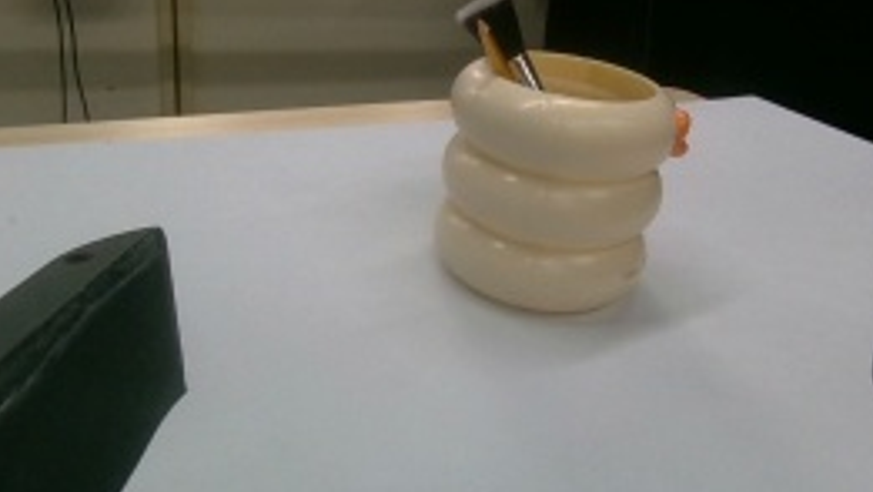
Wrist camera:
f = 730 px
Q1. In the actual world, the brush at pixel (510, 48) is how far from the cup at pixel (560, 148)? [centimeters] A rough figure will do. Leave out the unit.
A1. 6

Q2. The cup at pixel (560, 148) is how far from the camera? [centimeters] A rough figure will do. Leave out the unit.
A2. 29

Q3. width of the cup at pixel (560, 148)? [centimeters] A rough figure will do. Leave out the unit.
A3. 10

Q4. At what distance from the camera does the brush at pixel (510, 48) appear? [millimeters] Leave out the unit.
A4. 327

